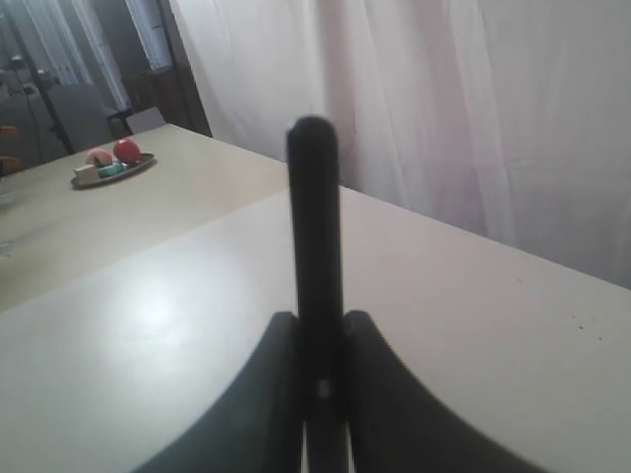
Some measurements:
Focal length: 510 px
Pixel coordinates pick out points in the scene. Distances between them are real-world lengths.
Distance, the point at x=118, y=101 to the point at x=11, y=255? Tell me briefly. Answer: I get 84.6in.
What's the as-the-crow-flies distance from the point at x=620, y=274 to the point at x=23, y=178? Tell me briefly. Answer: Estimated: 72.8in.
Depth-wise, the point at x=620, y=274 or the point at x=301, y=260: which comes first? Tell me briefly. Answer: That's the point at x=301, y=260.
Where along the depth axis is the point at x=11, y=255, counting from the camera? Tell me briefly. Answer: It's about 41.8in away.
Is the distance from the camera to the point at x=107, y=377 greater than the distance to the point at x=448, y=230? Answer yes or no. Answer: no
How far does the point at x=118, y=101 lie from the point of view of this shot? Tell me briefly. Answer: Depth: 117.0in.
